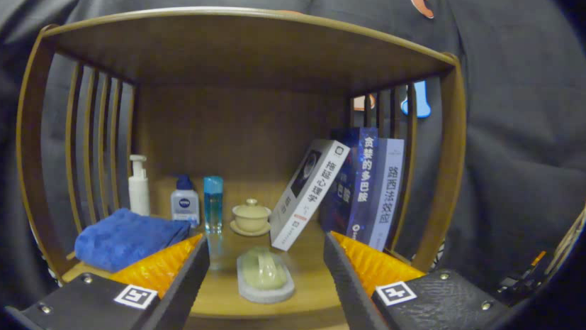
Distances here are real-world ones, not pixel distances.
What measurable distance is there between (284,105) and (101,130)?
408 mm

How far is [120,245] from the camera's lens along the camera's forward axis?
24.1cm

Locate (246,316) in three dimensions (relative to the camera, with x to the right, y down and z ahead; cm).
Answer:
(-4.9, 21.5, 22.3)

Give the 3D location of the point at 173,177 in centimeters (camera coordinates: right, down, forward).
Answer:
(-28.3, 3.7, 50.0)

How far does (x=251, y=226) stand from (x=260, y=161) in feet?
0.597

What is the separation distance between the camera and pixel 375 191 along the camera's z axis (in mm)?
367

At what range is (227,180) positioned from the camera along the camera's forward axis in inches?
21.02

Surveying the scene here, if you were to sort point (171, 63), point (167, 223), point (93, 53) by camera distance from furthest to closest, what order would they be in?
point (167, 223) → point (171, 63) → point (93, 53)

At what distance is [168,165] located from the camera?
494 mm

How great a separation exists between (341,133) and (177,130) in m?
0.365

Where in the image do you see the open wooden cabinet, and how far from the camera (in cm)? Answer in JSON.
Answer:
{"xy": [249, 51], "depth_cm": 28.0}

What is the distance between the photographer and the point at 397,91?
38.4cm

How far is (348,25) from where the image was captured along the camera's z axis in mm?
206

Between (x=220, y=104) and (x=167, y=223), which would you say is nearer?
(x=167, y=223)

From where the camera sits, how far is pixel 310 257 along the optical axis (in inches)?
15.32

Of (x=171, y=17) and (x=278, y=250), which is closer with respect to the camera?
(x=171, y=17)

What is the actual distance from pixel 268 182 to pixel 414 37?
33.47 inches

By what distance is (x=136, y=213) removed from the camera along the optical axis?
0.398 meters
